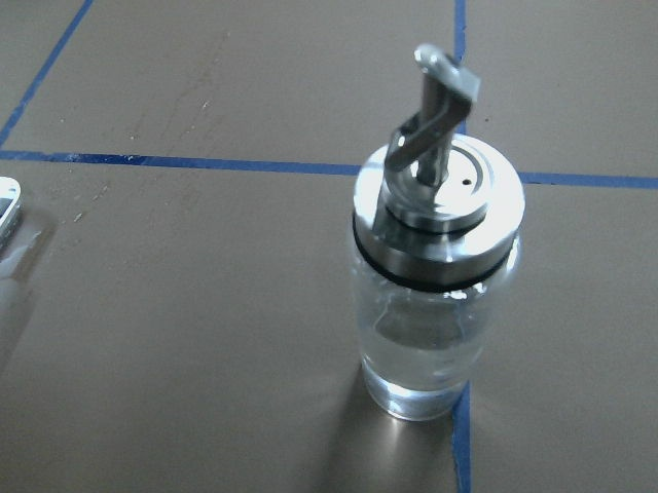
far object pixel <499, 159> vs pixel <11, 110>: pixel <11, 110>
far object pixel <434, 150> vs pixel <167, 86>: pixel <167, 86>
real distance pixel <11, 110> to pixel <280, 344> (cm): 35
